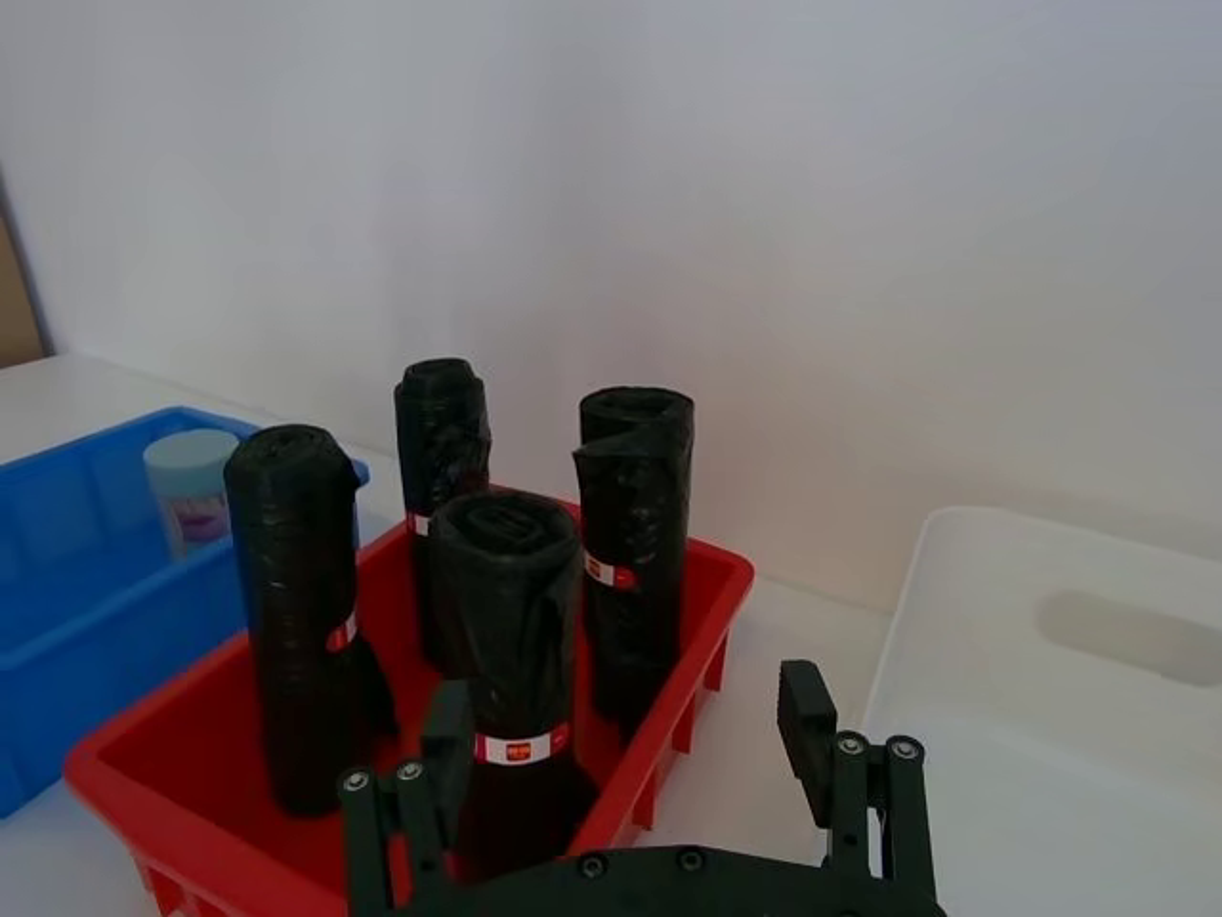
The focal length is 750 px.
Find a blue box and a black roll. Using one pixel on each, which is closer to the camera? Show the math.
Blue box: pixel (104, 616), depth ≈ 31.7 cm
Black roll: pixel (291, 478), depth ≈ 24.4 cm
Comparison: 24.4 < 31.7
Closer to the camera: black roll
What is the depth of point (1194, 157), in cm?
31.0
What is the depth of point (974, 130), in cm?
34.1
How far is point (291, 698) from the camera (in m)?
0.280
